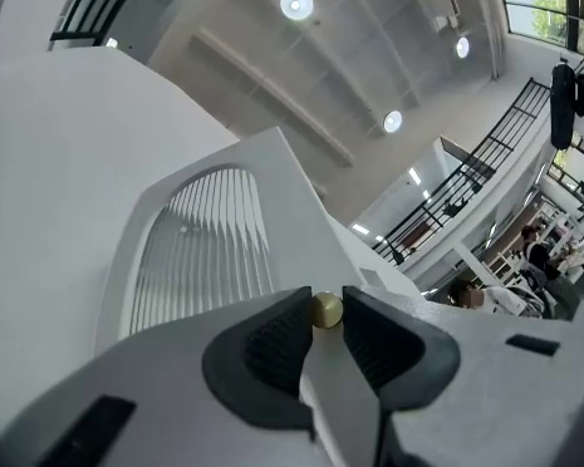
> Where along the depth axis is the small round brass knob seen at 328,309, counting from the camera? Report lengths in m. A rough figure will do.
0.1
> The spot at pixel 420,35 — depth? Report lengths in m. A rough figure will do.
2.3
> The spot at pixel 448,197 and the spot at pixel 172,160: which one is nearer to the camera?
spot at pixel 172,160
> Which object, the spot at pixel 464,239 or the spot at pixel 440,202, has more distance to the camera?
spot at pixel 440,202
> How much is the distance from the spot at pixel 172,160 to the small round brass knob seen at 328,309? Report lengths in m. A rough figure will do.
1.0
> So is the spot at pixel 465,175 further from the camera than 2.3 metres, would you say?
Yes.
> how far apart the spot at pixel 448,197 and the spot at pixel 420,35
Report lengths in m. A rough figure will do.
4.1
